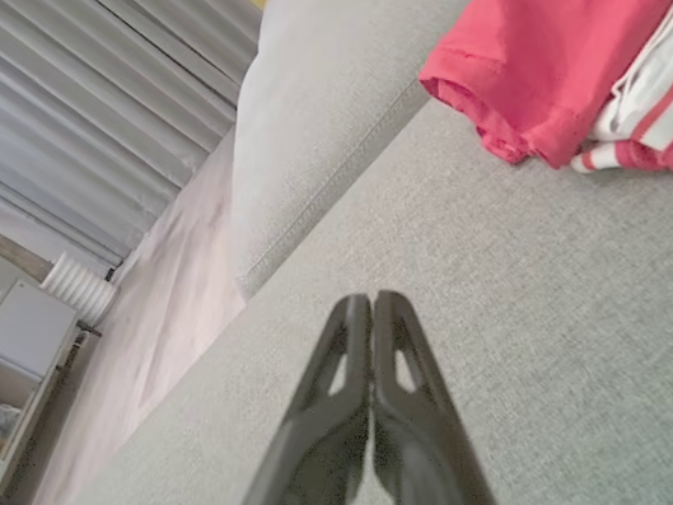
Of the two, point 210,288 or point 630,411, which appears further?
point 210,288

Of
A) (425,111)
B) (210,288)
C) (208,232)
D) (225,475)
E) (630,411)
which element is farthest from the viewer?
(208,232)

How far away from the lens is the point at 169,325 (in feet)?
7.47

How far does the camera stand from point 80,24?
3596mm

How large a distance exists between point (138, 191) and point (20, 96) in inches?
33.48

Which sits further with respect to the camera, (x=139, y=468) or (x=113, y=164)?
(x=113, y=164)

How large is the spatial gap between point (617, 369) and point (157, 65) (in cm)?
389.2

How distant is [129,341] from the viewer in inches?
104.74

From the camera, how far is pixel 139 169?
4013mm

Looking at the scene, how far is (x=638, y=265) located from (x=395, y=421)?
0.14 meters

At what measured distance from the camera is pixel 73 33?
11.864ft

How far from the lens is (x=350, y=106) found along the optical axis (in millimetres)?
652

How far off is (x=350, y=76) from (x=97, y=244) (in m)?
3.90

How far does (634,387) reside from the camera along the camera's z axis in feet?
0.54

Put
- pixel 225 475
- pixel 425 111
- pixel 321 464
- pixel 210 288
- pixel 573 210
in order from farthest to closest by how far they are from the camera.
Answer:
pixel 210 288 → pixel 425 111 → pixel 225 475 → pixel 573 210 → pixel 321 464

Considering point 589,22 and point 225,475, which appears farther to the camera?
point 225,475

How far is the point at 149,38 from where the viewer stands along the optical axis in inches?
143.72

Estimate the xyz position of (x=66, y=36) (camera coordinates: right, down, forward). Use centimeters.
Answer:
(-152.5, -122.5, 362.0)

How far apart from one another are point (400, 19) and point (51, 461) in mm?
2478

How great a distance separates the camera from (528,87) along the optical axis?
0.800 feet

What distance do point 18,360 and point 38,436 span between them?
0.44m

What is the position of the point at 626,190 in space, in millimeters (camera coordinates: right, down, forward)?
(97, -21, 205)

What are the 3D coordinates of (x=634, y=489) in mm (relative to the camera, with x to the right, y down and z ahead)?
(73, 58, 149)
